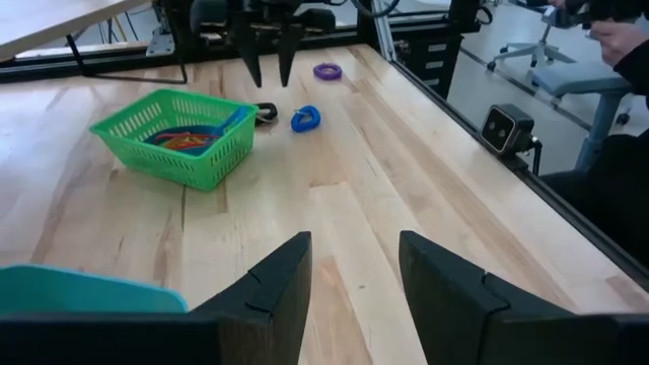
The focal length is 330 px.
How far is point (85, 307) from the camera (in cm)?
22.5
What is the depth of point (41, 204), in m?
0.342
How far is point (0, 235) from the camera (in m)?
0.310
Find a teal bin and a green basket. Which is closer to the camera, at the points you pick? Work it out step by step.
Teal bin: pixel (42, 289), depth: about 22.1 cm
Green basket: pixel (169, 107), depth: about 43.1 cm
Depths: 22.1 < 43.1
Closer: teal bin
